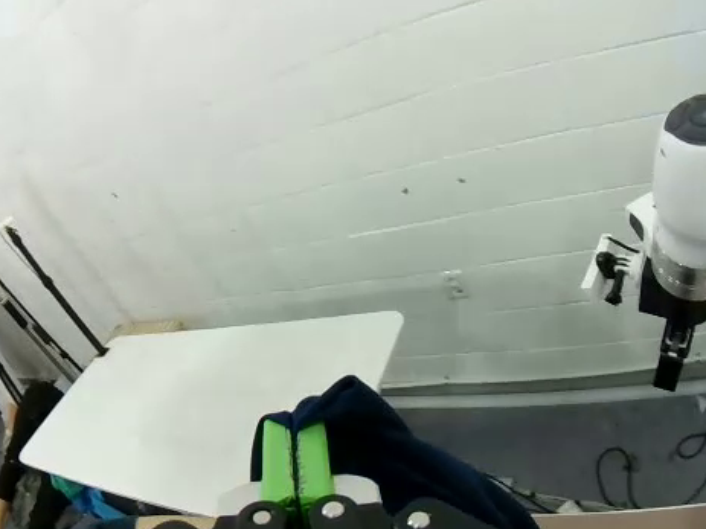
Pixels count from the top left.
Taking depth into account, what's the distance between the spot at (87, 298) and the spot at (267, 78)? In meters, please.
1.71
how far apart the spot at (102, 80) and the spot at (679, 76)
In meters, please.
1.79
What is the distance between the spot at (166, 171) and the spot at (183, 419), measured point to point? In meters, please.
0.98
